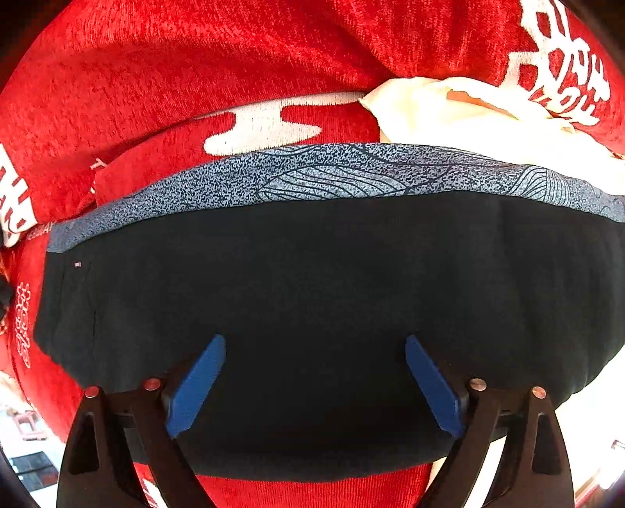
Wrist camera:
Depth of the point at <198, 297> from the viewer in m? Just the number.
0.134
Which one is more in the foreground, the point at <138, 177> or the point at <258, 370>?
point at <258, 370>
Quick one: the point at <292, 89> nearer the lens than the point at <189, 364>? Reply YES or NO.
NO.
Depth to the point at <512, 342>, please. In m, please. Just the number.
0.099
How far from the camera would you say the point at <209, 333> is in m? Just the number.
0.126
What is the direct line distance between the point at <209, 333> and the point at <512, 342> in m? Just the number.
0.177
